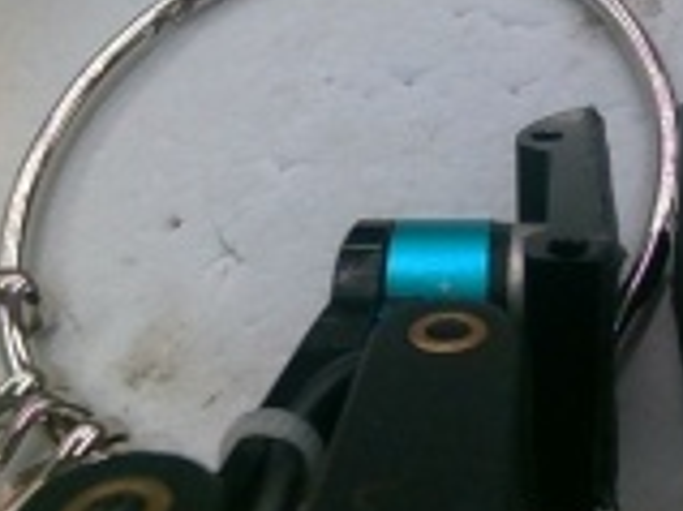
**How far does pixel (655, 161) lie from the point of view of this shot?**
Roughly 111mm.

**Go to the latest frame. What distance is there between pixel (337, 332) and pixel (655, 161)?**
Roughly 52mm.

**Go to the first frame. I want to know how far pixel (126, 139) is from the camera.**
Roughly 139mm.

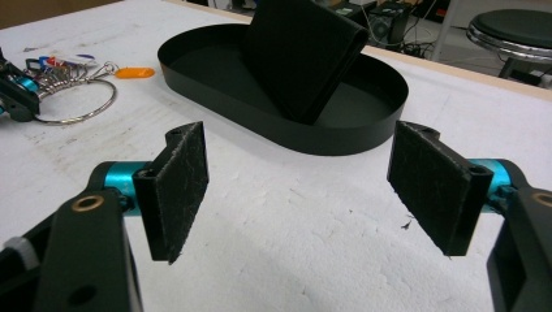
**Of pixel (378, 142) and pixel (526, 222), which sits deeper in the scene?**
Pixel (378, 142).

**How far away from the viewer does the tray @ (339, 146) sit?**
Roughly 230mm.

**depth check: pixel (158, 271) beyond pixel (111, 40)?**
Nope.

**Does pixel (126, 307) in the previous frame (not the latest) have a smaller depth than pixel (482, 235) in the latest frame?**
Yep.

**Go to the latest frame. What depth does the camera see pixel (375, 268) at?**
Roughly 166mm.

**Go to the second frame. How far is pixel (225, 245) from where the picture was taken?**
Roughly 179mm.

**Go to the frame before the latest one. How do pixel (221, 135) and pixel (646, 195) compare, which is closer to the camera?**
Pixel (646, 195).

